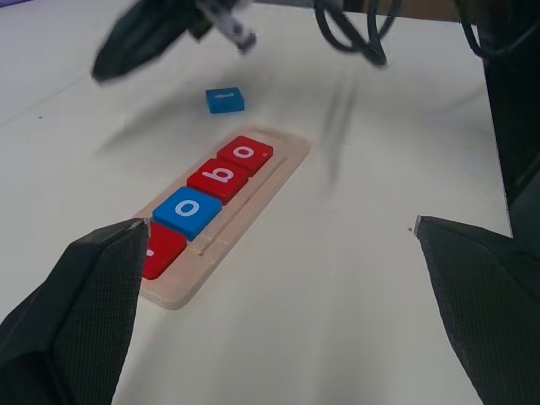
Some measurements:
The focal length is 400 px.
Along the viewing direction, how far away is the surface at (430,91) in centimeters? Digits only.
38.4

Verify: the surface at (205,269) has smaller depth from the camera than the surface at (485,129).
yep

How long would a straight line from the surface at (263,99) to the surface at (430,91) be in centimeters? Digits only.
16.3

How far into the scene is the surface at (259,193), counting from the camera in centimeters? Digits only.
25.5

